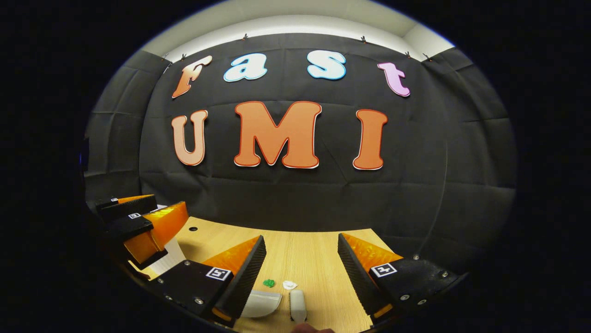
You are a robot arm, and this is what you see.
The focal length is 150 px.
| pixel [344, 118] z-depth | 0.560 m |
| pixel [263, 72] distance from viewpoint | 0.532 m |
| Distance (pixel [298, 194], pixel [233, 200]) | 0.305 m |
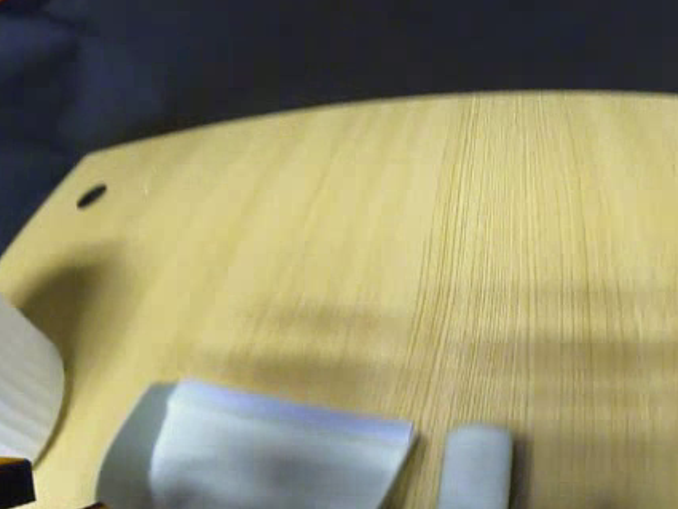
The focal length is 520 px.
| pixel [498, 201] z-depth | 0.410 m |
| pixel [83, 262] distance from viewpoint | 0.531 m |
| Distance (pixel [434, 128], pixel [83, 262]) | 0.421 m |
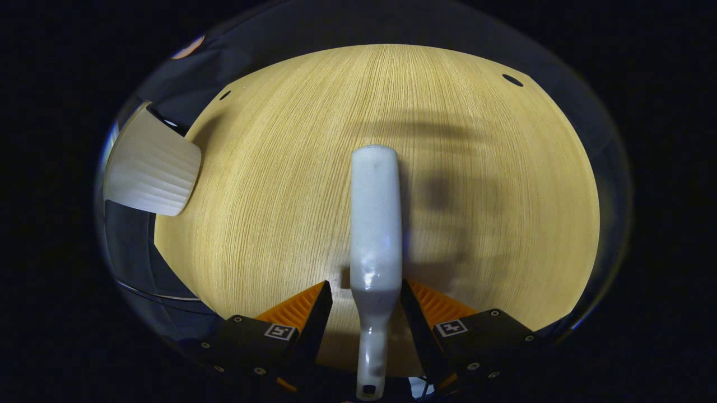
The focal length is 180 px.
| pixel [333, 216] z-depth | 0.166 m |
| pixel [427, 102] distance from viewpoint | 0.178 m |
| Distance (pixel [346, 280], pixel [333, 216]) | 0.068 m |
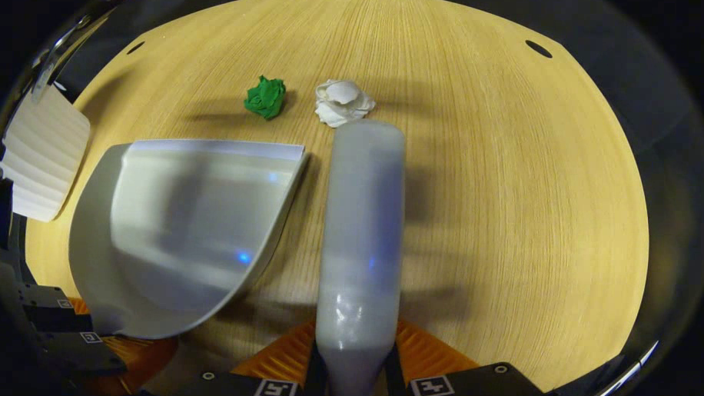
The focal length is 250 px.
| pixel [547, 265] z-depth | 0.141 m |
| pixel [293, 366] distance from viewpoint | 0.079 m |
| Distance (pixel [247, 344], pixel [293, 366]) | 0.072 m |
